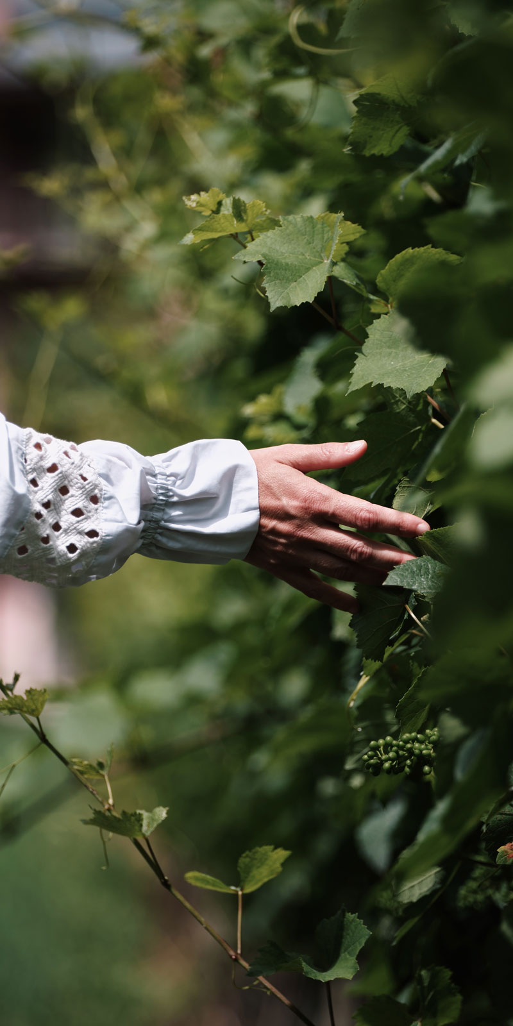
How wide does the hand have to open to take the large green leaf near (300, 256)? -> 82 mm.
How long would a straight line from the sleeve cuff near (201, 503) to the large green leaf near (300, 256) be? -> 250 mm.
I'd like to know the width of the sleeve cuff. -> 121 mm.
